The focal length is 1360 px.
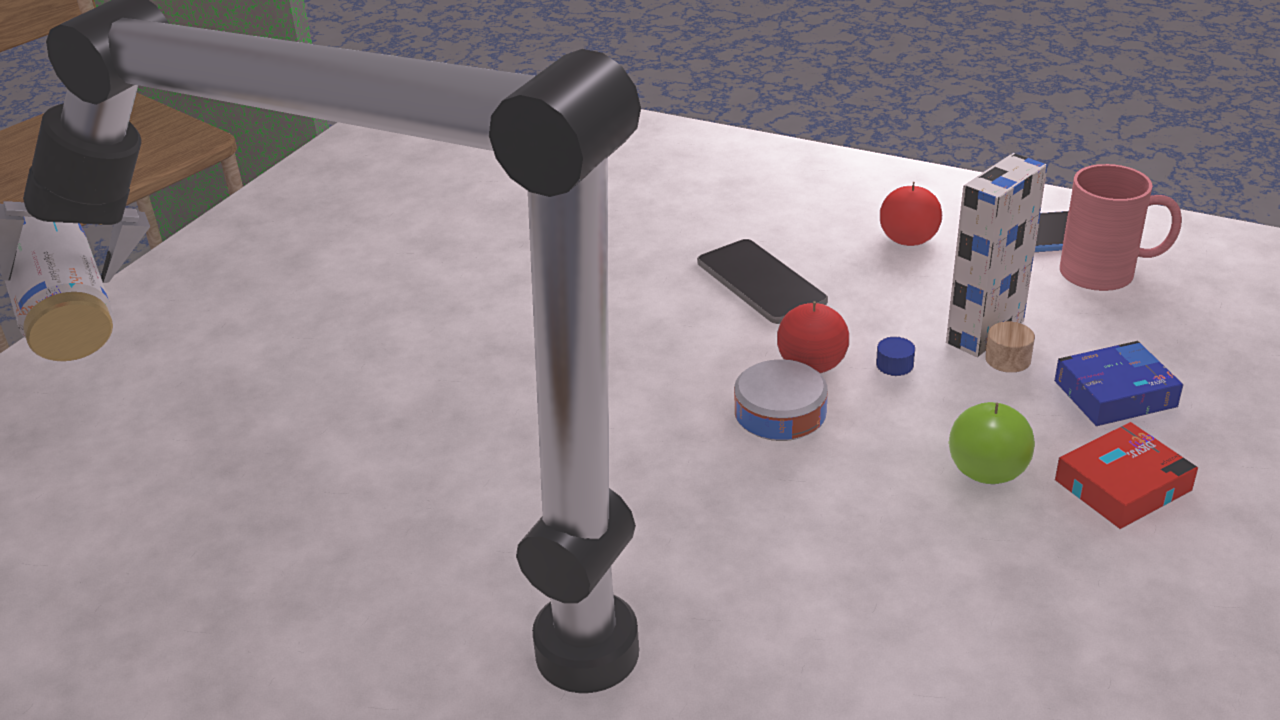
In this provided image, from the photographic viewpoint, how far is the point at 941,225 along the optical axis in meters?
1.516

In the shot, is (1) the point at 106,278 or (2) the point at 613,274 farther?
(2) the point at 613,274

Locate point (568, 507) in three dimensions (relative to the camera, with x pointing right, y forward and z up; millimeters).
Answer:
(-48, 909, -99)

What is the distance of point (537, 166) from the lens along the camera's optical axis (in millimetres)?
741

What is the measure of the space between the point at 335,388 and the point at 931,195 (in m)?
0.657

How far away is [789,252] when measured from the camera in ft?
4.868

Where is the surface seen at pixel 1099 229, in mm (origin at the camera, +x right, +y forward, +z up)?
(460, 1359, 131)

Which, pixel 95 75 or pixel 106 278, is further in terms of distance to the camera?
pixel 106 278

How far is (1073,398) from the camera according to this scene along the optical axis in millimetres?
1250

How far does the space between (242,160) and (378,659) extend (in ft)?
6.635

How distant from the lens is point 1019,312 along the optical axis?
1.342 m

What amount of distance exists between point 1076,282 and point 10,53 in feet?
11.977

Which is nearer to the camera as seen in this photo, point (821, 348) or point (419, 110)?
point (419, 110)

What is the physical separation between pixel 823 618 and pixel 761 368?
0.929 feet

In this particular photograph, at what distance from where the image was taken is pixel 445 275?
1.476 meters

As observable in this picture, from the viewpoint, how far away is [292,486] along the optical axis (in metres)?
1.205

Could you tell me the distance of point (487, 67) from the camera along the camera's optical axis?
3844mm

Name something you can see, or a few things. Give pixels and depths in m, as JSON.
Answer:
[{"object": "cap", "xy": [895, 356], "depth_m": 1.286}, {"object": "phone", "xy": [760, 279], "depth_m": 1.428}]
